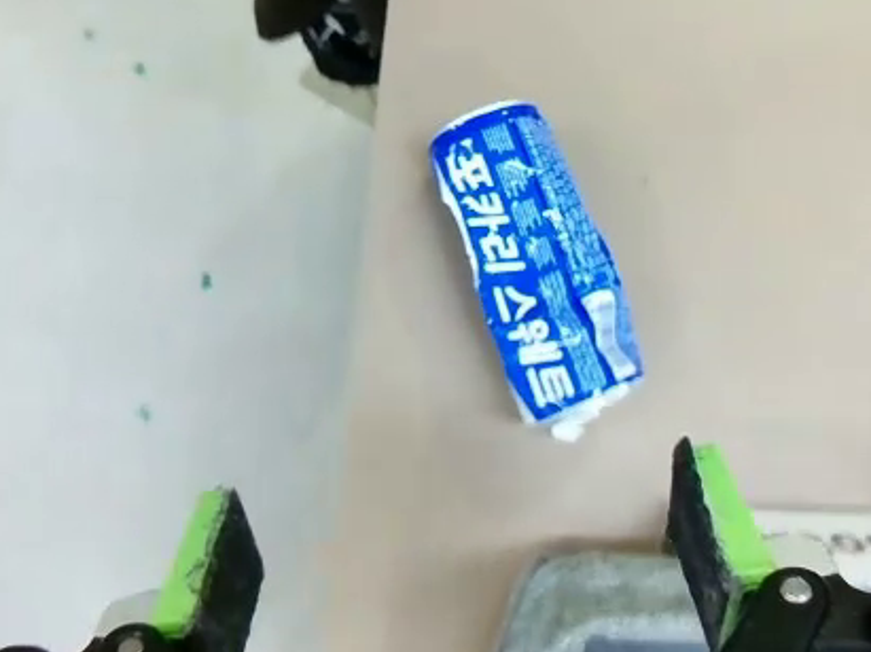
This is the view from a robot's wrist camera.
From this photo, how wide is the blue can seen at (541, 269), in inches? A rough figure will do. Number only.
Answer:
2
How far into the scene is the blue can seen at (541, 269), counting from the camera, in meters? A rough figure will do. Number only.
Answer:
0.30
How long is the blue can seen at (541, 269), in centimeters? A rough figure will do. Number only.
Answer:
13
